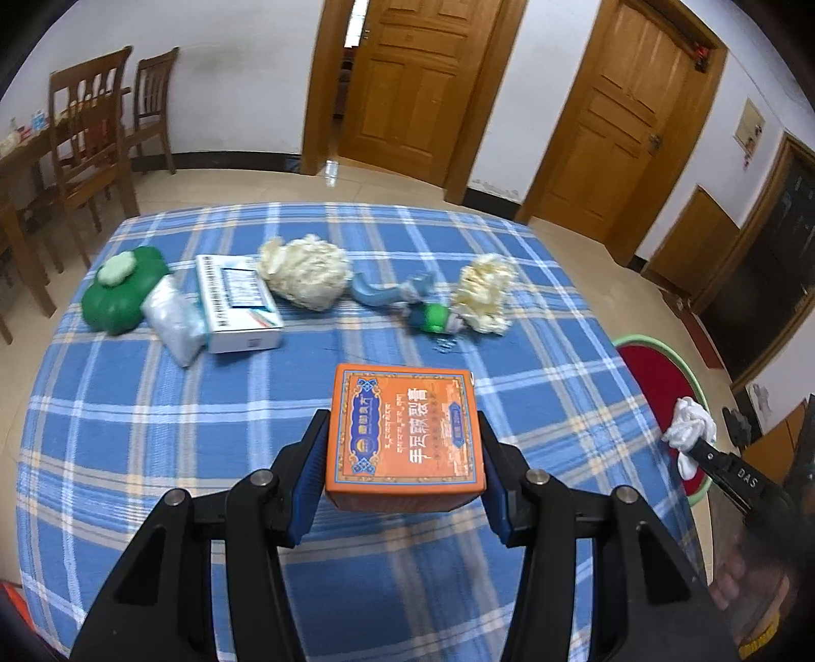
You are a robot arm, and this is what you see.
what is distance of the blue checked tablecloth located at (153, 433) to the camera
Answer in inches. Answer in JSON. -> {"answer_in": 5.5}
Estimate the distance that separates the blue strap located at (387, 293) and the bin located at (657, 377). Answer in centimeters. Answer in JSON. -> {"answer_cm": 42.3}
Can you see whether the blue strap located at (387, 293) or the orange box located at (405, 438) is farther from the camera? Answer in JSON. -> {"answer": "blue strap"}
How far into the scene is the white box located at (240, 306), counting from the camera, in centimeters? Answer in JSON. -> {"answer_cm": 18.3}
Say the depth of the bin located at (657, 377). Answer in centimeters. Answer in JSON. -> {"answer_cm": 35.3}
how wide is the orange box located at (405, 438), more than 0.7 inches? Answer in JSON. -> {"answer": true}
